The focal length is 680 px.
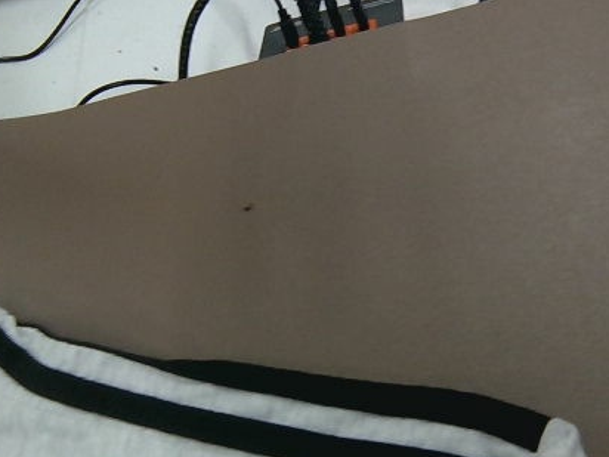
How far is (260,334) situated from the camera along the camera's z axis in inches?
10.29

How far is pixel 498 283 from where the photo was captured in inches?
9.45

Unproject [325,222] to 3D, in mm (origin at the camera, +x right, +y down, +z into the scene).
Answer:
(9, -2, 275)

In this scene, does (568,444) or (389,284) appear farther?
(389,284)

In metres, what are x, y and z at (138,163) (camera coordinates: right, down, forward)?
(-0.076, -0.030, 0.320)

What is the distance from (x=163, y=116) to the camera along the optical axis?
329mm

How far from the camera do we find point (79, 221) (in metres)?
0.32

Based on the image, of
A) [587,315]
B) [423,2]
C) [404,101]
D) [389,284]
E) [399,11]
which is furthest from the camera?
[423,2]

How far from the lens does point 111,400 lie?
261mm

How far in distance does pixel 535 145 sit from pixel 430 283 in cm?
6.9

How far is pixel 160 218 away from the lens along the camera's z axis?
11.89 inches

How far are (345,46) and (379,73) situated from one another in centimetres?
2.4

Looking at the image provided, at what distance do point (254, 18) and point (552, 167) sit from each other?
11.69 inches

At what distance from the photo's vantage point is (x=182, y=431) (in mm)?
248

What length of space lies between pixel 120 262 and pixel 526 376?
17.3 cm

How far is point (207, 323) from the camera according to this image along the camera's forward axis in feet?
0.89

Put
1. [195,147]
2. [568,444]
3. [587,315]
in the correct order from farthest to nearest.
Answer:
1. [195,147]
2. [587,315]
3. [568,444]

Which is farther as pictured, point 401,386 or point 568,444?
point 401,386

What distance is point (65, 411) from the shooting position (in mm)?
265

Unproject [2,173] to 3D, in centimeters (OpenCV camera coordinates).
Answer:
(-14.5, -2.6, 34.3)

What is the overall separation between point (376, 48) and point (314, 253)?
10.3 centimetres

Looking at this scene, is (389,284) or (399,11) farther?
(399,11)
